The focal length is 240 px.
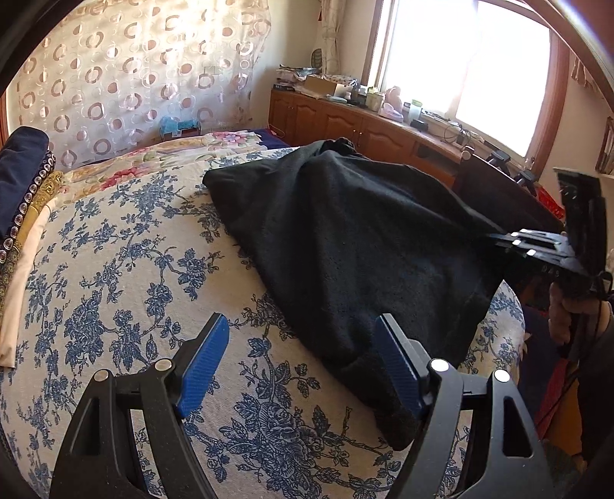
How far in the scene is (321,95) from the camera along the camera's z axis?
4.505 ft

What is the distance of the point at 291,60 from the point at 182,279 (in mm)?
2223

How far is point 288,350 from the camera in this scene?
14.5 cm

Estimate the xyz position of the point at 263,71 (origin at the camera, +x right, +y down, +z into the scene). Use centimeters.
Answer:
(-31.4, -155.2, 150.0)

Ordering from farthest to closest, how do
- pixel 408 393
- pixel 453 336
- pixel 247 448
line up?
pixel 453 336, pixel 247 448, pixel 408 393

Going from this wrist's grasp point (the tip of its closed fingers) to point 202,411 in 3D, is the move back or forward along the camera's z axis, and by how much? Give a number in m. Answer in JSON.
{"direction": "back", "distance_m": 0.024}

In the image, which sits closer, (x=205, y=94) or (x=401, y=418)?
(x=401, y=418)

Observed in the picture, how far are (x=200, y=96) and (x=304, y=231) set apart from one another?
1.861 meters

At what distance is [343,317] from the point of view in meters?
0.148

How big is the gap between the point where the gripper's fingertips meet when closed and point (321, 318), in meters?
0.022

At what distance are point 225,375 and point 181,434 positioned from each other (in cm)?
8.8

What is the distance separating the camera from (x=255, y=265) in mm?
185

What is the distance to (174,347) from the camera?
0.130 metres

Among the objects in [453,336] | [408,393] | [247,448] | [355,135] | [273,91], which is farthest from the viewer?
[273,91]

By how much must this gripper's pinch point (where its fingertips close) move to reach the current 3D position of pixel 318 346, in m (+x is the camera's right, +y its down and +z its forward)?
(0.011, 0.021, 0.012)

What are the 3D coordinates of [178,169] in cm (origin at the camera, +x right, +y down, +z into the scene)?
(-17.5, -12.6, 28.7)

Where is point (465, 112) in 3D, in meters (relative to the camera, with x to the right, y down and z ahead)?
(1.040, -0.926, 1.013)

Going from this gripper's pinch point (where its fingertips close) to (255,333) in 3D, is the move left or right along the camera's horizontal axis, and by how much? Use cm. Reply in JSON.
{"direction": "left", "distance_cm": 3.0}

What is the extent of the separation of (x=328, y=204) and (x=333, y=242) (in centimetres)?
4.2

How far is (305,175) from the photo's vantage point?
0.780 feet

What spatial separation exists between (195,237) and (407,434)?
8.79 inches

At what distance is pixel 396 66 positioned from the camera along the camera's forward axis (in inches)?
47.00

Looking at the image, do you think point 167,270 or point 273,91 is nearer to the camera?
point 167,270

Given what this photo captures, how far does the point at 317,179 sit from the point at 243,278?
4.77 inches

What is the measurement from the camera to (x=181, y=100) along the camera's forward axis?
1317mm

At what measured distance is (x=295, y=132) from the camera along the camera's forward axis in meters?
1.676

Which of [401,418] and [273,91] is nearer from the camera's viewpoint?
[401,418]
